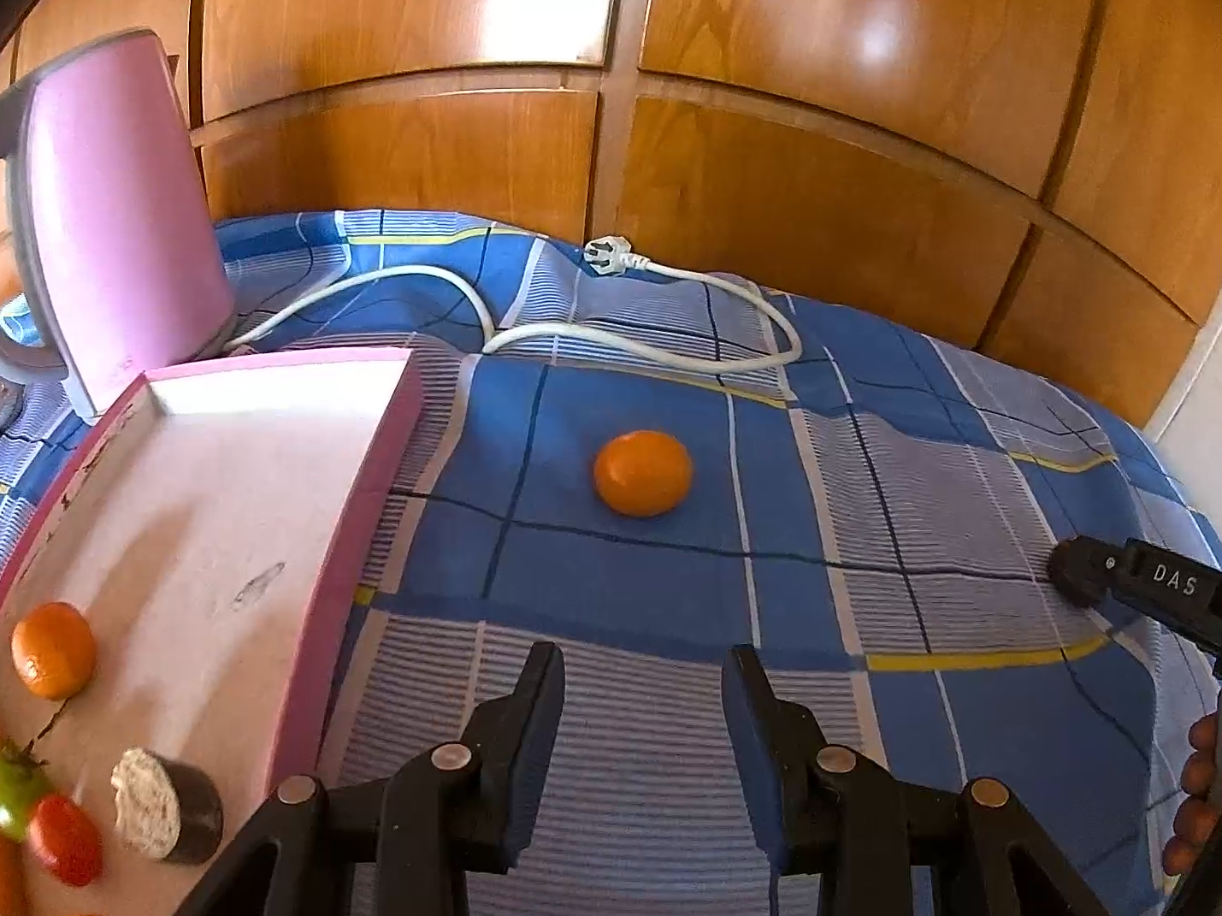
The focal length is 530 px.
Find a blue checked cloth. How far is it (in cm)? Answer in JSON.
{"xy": [880, 504], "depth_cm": 24.1}
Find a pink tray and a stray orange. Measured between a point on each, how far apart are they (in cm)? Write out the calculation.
Pink tray: at (209, 523), depth ≈ 16.6 cm
Stray orange: at (642, 473), depth ≈ 19.9 cm
Difference in the image plane ≈ 18.3 cm
Depth difference = 19.9 − 16.6 = 3.3 cm
Distance = √(difference in the image plane² + depth difference²) = √(18.3² + 3.3²) = 18.6 cm
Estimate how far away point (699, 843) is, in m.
0.128
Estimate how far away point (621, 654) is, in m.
0.169
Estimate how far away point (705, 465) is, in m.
0.238
